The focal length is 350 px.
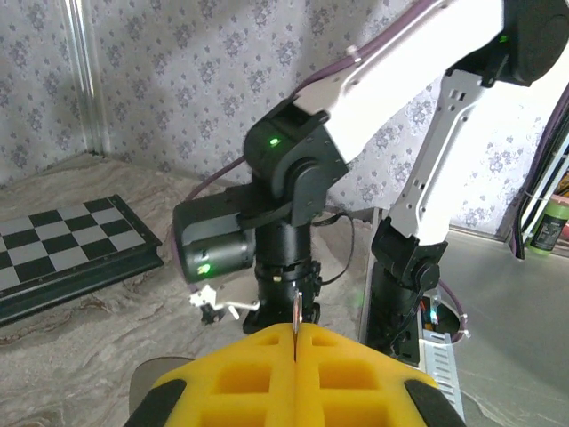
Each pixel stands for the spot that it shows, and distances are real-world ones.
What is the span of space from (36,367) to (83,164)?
56.6 cm

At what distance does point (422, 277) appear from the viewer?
0.432 m

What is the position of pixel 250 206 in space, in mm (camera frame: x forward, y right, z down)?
(293, -32, -6)

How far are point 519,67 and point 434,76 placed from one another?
8.4 cm

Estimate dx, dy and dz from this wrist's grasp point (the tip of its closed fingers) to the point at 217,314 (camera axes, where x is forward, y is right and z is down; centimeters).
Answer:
(28.3, -7.8, 7.3)

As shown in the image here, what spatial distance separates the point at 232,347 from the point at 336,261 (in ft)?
1.804

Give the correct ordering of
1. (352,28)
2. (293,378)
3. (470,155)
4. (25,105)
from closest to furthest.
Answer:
(293,378)
(470,155)
(352,28)
(25,105)

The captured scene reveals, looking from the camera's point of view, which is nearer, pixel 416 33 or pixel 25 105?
pixel 416 33

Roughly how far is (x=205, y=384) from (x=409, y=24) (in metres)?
0.314

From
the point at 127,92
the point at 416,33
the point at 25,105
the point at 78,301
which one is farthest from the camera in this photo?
the point at 127,92

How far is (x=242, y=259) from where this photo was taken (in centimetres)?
30.1

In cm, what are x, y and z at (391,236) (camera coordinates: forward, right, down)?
(45.2, 13.3, 2.9)

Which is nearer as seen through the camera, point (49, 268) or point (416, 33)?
point (416, 33)

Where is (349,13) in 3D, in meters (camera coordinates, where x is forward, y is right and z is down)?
(0.645, 0.114, -0.373)

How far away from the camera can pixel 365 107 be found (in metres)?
0.284

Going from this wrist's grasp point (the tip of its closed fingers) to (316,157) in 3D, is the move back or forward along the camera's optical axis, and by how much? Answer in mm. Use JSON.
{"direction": "forward", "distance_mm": 184}

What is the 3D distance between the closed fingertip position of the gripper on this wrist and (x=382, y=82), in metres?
0.248

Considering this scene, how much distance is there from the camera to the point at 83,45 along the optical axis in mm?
789

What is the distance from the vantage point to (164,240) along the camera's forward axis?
0.603m

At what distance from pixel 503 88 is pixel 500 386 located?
1.178ft

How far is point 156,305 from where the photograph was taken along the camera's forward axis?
478mm

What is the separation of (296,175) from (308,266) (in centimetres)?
11.2

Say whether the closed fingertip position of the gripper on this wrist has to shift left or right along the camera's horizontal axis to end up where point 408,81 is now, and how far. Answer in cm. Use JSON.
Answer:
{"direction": "right", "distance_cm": 10.0}

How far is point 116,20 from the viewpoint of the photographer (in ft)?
2.500

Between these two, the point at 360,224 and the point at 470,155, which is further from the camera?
the point at 360,224

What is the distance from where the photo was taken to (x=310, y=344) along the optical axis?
7.8 cm

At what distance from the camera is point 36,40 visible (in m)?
0.710
